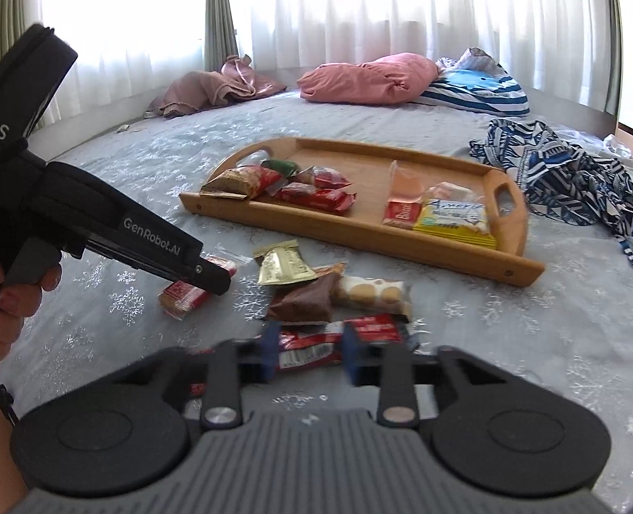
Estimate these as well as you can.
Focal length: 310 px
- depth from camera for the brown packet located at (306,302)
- 6.9 in
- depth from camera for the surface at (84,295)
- 8.6 in
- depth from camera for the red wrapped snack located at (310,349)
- 6.5 in
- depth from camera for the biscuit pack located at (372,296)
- 7.8 in
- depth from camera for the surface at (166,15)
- 43.9 in
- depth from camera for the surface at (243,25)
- 56.7 in
